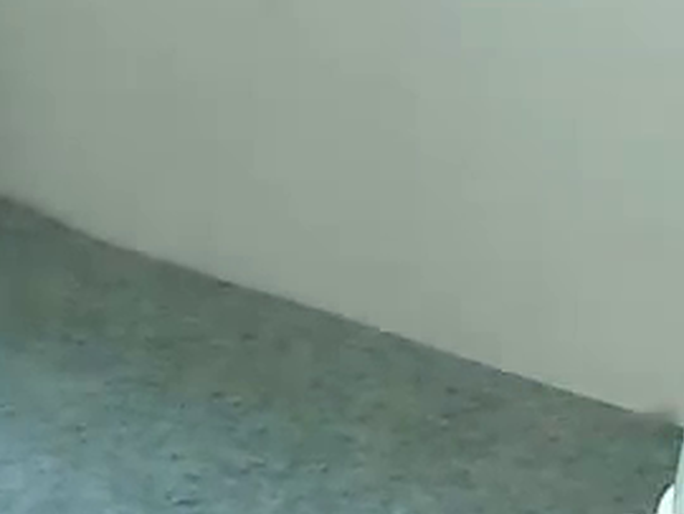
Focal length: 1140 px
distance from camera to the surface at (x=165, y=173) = 60.2 centimeters
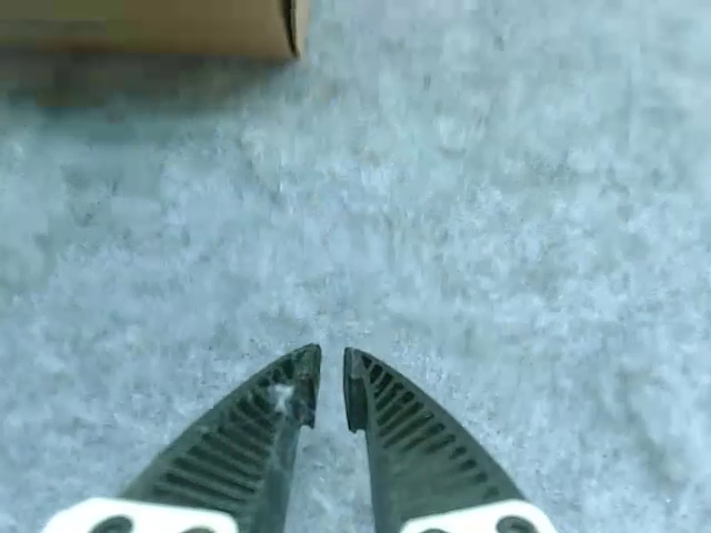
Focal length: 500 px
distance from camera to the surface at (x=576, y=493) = 13.1 centimeters
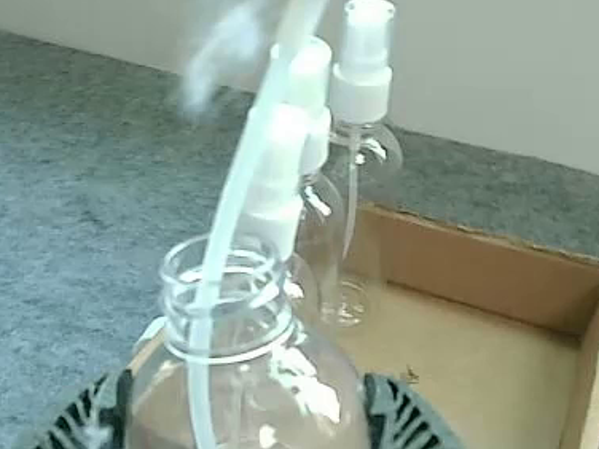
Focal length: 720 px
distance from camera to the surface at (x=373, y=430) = 11.4 centimeters
